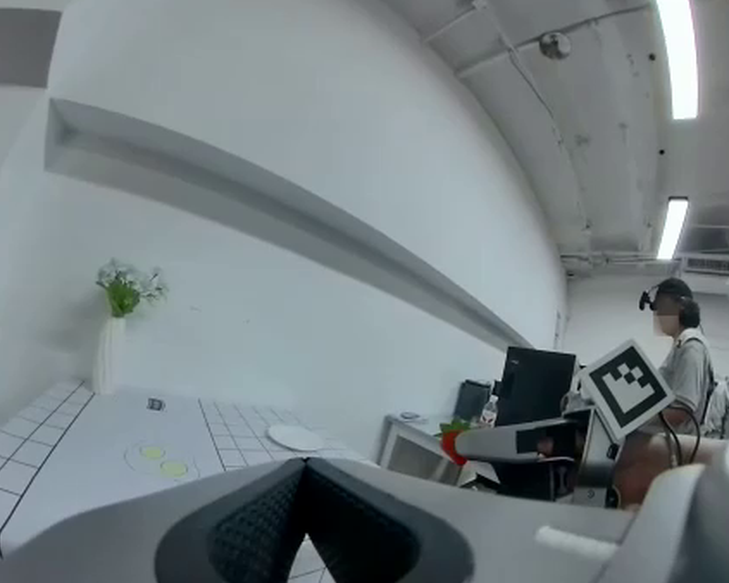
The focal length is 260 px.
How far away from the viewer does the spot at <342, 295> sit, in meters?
I'd say 1.039 meters.
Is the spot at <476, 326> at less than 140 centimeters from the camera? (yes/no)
no
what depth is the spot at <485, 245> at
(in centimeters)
The camera is 165.9 centimeters from the spot at <485, 245>.
